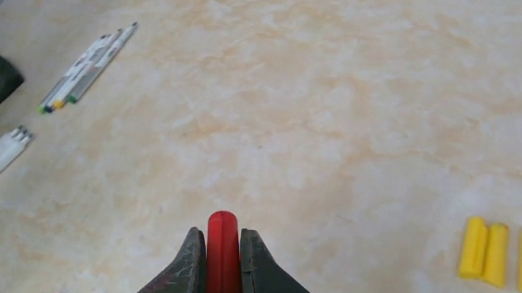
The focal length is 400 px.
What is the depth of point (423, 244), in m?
0.284
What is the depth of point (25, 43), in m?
0.617
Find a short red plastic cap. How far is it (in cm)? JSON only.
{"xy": [223, 272], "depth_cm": 12.1}
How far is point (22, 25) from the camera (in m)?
0.646
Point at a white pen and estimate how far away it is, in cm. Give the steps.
Position in the image: (93, 72)
Edge pixels: (70, 100), (136, 22)
Apparent size = sqrt((136 - 70)^2 + (100 - 22)^2) = 102 px
Physical size ≈ 13.4 cm
Distance = focal length * physical size / apparent size = 400 * 13.4 / 102 = 52.5 cm
